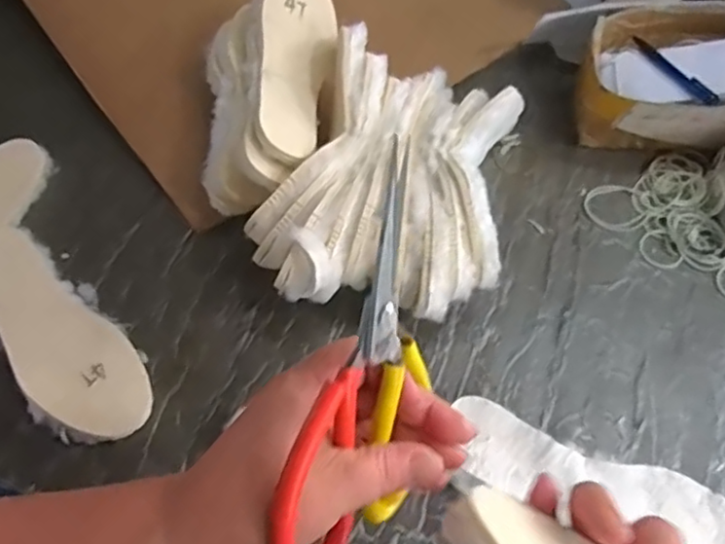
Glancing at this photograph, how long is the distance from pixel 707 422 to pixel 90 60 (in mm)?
810

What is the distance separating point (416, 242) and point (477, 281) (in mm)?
63

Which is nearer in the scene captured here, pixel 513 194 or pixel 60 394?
pixel 60 394

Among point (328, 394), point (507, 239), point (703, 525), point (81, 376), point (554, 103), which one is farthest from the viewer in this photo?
point (554, 103)

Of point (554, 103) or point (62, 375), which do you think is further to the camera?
point (554, 103)

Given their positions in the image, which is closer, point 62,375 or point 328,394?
point 328,394

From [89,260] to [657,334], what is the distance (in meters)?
0.561

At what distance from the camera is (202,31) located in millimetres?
825

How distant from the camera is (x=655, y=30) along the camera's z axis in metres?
0.694

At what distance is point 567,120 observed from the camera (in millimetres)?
712

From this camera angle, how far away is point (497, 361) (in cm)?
59.2

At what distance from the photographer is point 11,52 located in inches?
28.80

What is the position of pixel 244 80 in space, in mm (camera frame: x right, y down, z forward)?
(-123, -199, 642)

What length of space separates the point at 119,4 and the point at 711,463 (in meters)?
0.842

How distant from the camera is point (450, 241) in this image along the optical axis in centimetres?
54.1

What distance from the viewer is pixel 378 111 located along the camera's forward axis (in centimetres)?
63.0

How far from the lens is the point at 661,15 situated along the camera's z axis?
2.244ft

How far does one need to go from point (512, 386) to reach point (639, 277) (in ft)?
0.568

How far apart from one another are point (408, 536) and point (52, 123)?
0.583 m

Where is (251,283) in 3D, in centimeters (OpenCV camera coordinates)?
(-11.1, 1.1, 62.5)

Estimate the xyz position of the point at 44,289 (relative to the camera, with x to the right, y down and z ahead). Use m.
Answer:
(-0.317, 0.017, 0.616)

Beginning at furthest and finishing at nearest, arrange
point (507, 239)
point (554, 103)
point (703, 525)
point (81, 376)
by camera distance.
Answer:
point (554, 103) > point (507, 239) > point (81, 376) > point (703, 525)

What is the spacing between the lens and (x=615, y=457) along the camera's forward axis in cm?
54.7
